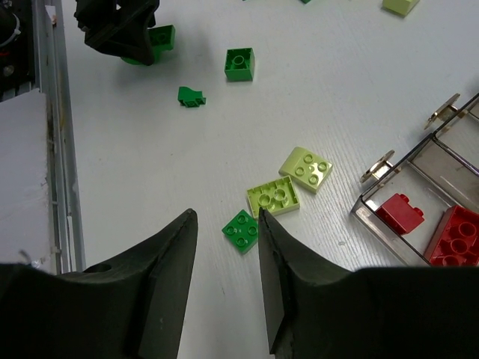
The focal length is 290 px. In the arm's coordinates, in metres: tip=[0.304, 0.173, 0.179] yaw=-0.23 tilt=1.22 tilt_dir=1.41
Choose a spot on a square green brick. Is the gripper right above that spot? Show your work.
Square green brick: pixel (310, 170)
Where the gripper would land: (265, 249)
Offset right in the picture ~ 0.049 m
Offset up in the picture ~ 0.075 m
Picture right, in the arm's axes = (cos(yaw), sin(yaw)) = (cos(-0.23), sin(-0.23)) = (0.974, -0.228)
Picture up, in the arm's axes = (-sin(yaw), cos(yaw)) = (0.228, 0.974)
Move = offset right * picture right + offset up * picture up = 0.049 * (0.974, -0.228) + 0.075 * (0.228, 0.974) = (0.065, 0.062) m
Target = tip + move = (0.304, 0.173) + (0.065, 0.062) = (0.369, 0.235) m
Distance to move = sqrt(0.065**2 + 0.062**2) = 0.090 m
Lined up (within 0.02 m)? 0.090 >= 0.02, so no
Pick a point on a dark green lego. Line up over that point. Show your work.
Dark green lego: pixel (240, 59)
Where the gripper would land: (265, 249)
Offset right in the picture ~ -0.023 m
Offset up in the picture ~ 0.225 m
Picture right, in the arm's axes = (cos(yaw), sin(yaw)) = (cos(-0.23), sin(-0.23)) = (0.974, -0.228)
Picture up, in the arm's axes = (-sin(yaw), cos(yaw)) = (0.228, 0.974)
Move = offset right * picture right + offset up * picture up = -0.023 * (0.974, -0.228) + 0.225 * (0.228, 0.974) = (0.029, 0.224) m
Target = tip + move = (0.304, 0.173) + (0.029, 0.224) = (0.333, 0.397) m
Distance to move = sqrt(0.029**2 + 0.224**2) = 0.226 m
Already lined up (within 0.02 m)? 0.226 >= 0.02, so no
